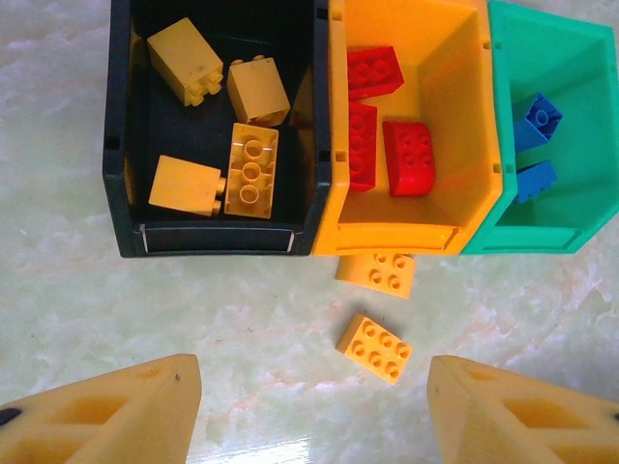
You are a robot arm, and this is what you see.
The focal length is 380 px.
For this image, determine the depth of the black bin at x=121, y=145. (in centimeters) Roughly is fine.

19 centimeters.

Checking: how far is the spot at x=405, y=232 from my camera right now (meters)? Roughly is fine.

0.27 meters.

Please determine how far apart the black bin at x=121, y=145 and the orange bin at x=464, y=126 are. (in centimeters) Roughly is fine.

23 centimeters.

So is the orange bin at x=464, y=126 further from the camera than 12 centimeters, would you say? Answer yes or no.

Yes.

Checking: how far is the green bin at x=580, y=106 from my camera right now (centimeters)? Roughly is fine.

32 centimeters.

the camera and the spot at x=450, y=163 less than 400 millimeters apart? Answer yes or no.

Yes.

